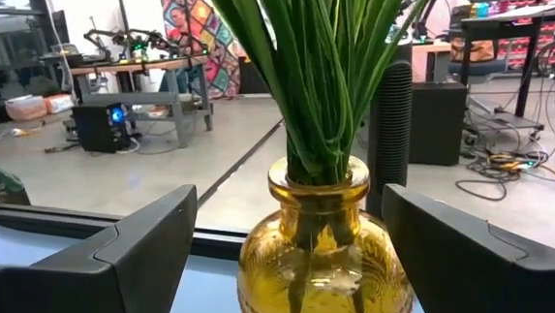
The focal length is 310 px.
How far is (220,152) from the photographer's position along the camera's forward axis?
2804 mm

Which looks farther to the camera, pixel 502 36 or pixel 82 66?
pixel 82 66

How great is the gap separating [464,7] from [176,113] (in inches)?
104.07

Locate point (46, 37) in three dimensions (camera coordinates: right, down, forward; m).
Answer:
(-3.150, -1.627, 4.116)

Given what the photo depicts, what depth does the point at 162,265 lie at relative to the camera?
0.077 metres

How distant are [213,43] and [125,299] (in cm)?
469.4

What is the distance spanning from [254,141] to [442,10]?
2422 mm

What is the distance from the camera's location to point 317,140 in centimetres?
8.9

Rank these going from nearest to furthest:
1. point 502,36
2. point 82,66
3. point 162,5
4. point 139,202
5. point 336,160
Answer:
point 336,160 → point 139,202 → point 502,36 → point 82,66 → point 162,5

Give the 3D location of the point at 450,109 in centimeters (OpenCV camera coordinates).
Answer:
(117.2, -32.3, 215.1)

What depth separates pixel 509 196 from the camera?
6.110 feet

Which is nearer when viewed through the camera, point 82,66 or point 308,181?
point 308,181

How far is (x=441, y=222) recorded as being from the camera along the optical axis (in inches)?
3.18

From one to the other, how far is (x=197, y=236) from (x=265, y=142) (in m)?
2.756

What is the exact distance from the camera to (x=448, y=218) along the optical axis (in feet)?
0.268

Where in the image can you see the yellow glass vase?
(325, 251)

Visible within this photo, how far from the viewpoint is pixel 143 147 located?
3.086 metres

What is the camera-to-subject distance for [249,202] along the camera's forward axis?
79.73 inches
